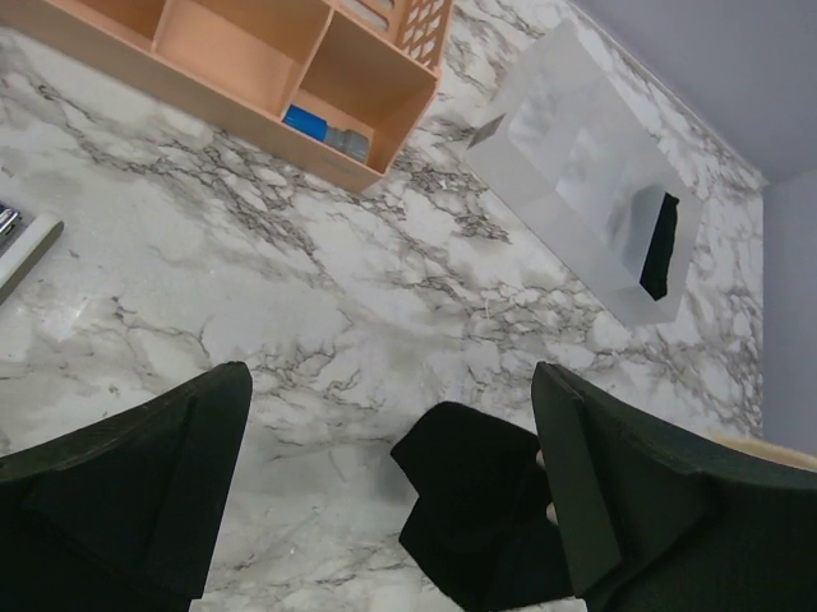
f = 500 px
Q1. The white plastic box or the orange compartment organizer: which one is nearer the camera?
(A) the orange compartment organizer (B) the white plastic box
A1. (A)

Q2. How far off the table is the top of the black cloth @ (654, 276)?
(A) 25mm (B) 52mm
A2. (B)

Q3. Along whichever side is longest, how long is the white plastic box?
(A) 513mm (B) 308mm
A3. (B)

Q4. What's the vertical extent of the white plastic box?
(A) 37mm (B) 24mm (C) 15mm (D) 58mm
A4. (D)

